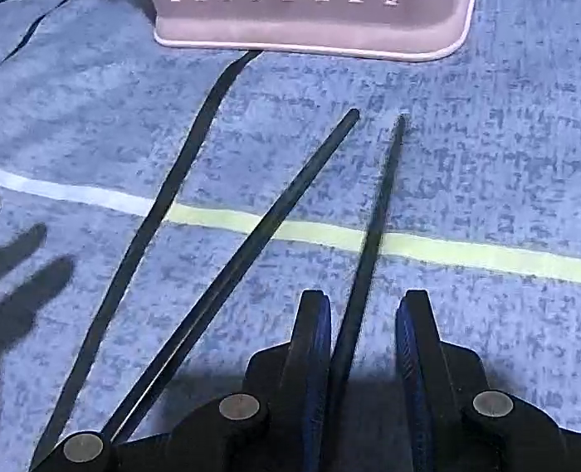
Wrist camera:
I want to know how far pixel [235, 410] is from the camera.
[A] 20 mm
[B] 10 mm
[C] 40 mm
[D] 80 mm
D
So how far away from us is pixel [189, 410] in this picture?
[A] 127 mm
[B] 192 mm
A
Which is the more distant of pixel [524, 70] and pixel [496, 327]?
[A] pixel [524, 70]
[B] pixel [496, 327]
A
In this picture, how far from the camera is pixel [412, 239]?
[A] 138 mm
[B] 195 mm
A
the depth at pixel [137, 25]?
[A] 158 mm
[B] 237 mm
B
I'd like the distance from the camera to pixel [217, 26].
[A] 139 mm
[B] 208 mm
B
